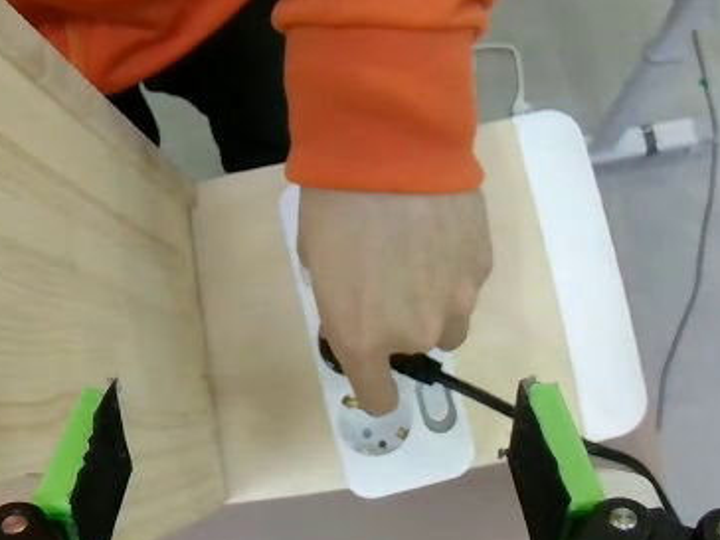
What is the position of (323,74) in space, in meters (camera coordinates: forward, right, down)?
(0.260, -0.013, -0.073)

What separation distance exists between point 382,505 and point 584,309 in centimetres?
17.6

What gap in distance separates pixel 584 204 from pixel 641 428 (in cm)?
15.3

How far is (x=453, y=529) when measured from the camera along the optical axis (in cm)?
43.7

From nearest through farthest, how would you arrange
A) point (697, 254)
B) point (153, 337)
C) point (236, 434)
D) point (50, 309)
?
point (50, 309), point (153, 337), point (236, 434), point (697, 254)

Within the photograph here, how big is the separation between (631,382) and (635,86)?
2.538 feet

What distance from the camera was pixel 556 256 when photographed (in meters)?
0.409

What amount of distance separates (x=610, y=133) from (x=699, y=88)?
14.61 inches

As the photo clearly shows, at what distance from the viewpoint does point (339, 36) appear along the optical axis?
0.254 m

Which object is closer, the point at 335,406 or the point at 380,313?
the point at 380,313

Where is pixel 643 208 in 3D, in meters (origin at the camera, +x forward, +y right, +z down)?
(1.351, 0.569, -0.113)

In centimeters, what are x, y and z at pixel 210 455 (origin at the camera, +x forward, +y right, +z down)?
(38.2, -8.1, 10.4)

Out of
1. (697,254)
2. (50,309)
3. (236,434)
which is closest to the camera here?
(50,309)

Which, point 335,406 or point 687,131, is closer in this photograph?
point 335,406

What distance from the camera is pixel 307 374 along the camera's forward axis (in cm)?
41.1

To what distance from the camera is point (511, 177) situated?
41.9 centimetres

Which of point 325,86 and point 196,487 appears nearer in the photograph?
point 325,86

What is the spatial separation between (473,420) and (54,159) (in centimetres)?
26.5

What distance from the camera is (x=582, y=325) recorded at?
40.0 centimetres

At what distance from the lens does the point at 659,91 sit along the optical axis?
1.389 meters

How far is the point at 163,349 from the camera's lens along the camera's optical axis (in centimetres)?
33.9

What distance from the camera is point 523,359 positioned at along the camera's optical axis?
1.316 feet

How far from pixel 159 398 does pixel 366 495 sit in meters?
0.117
